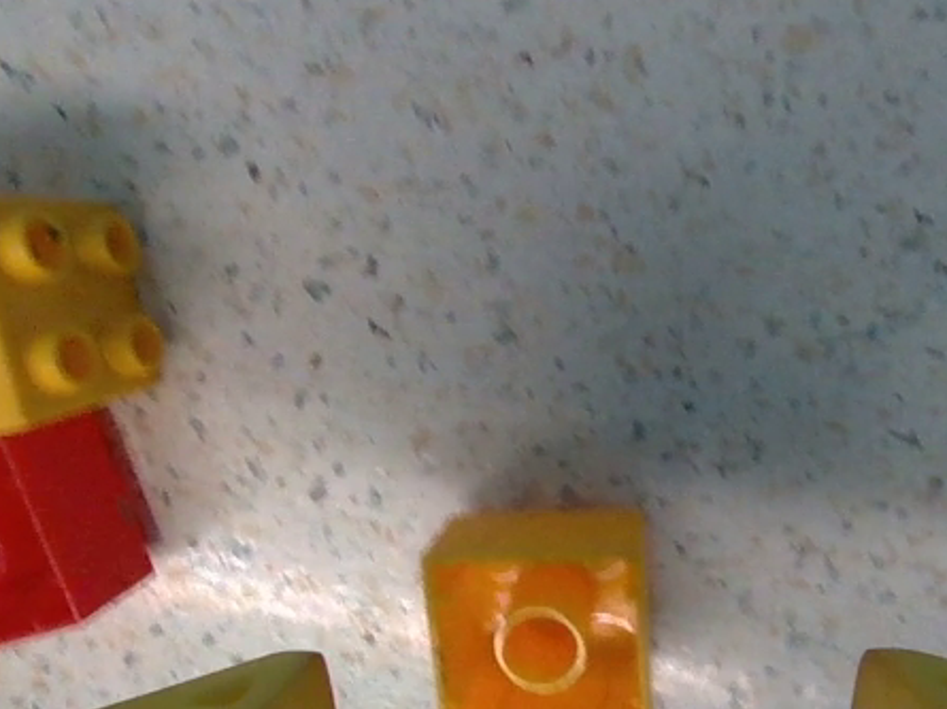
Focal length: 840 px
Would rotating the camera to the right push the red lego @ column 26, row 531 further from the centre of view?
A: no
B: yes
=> B
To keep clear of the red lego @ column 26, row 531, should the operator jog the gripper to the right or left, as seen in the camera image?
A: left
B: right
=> B
